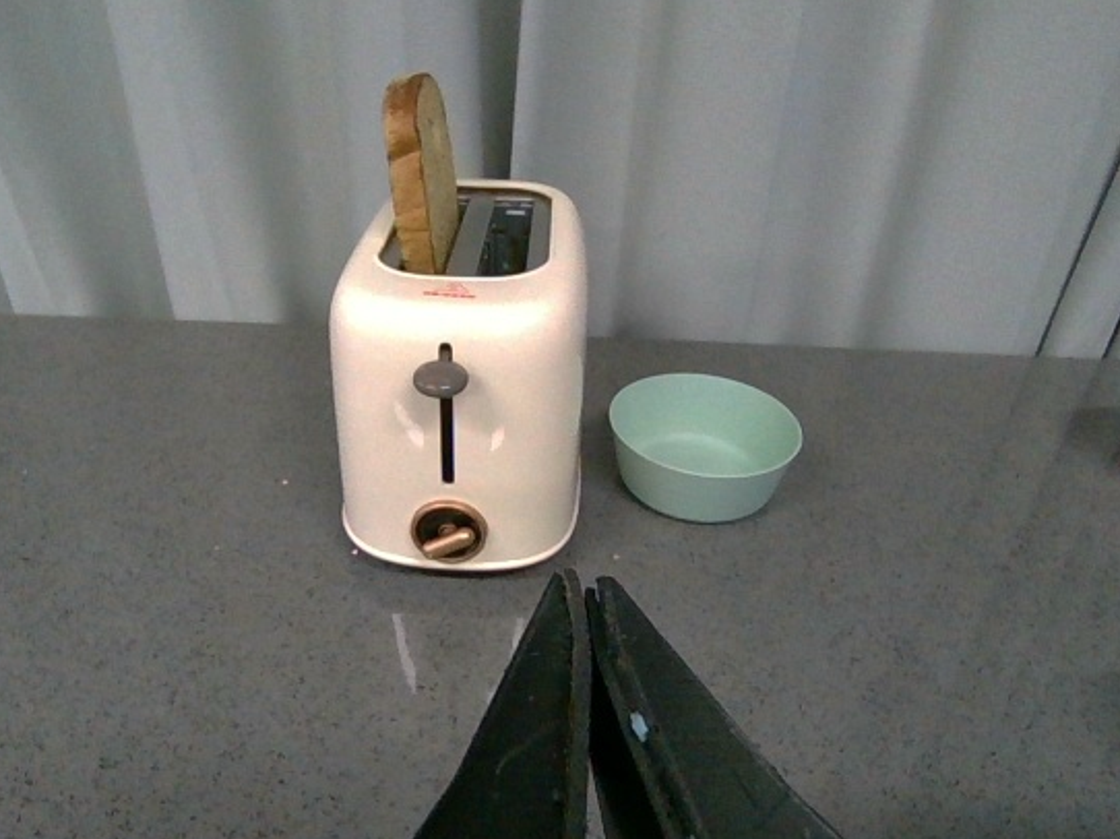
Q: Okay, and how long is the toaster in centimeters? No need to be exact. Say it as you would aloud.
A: Nineteen centimetres
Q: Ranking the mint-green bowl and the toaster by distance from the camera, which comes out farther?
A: The mint-green bowl
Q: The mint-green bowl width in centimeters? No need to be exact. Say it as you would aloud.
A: Eleven centimetres
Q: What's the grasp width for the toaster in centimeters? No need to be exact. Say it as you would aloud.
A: Twelve centimetres
